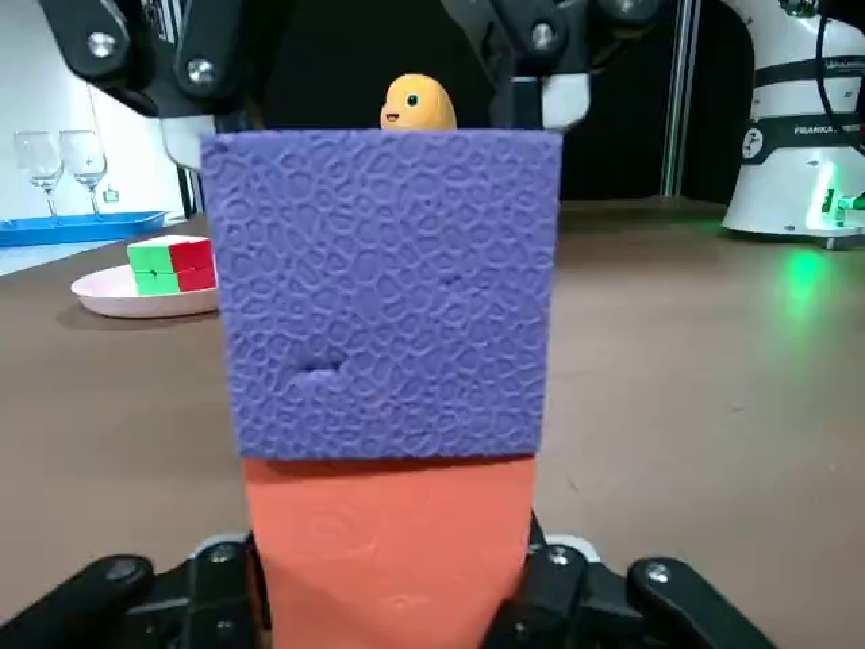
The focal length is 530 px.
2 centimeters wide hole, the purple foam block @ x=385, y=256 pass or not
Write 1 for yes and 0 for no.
0
